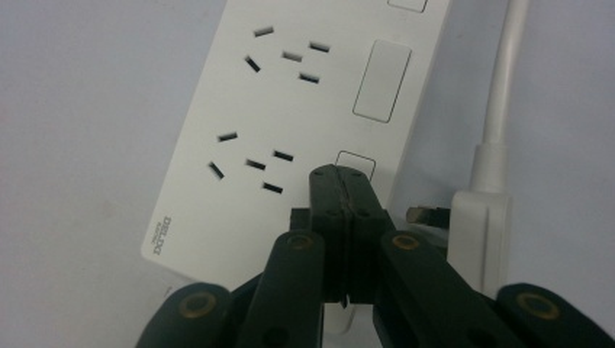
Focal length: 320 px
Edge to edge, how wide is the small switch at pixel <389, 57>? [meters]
0.014 m.
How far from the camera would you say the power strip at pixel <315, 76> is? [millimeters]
120 mm.
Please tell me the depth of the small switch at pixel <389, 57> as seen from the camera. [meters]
0.116 m.
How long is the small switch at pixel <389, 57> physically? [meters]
0.029 m.
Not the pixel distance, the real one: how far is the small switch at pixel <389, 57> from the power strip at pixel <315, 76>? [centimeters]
2.8 cm.
